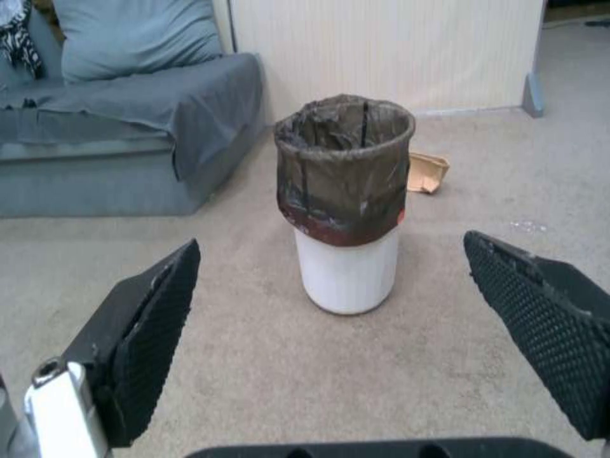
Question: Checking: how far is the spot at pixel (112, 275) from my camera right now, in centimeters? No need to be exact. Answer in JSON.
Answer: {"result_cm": 79}

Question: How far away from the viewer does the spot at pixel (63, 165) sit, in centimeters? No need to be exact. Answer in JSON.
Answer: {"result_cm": 103}

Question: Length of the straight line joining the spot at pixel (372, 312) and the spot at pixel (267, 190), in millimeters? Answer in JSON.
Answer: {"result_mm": 605}

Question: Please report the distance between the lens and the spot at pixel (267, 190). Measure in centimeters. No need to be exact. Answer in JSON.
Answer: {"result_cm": 108}

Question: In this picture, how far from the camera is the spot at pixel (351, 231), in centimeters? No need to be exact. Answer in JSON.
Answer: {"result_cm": 46}

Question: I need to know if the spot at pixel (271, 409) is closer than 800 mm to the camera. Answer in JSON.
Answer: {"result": true}

